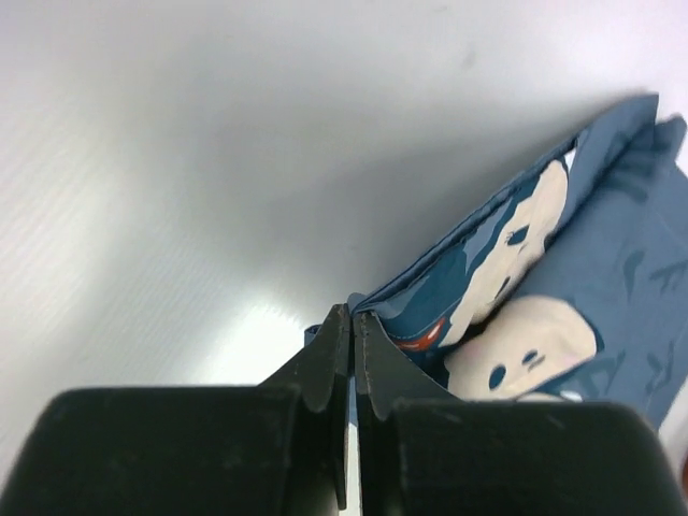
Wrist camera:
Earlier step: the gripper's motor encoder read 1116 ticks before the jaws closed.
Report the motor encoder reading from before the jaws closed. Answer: The encoder read 1116 ticks before the jaws closed.
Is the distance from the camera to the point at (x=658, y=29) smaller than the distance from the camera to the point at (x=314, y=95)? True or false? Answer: False.
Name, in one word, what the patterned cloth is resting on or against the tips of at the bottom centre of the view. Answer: Gripper
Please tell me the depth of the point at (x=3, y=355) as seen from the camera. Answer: 8.4 inches.
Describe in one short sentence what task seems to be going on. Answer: The gripper seems to be picking up or folding a piece of blue patterned fabric.
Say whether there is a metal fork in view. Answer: No, there is no metal fork in view.
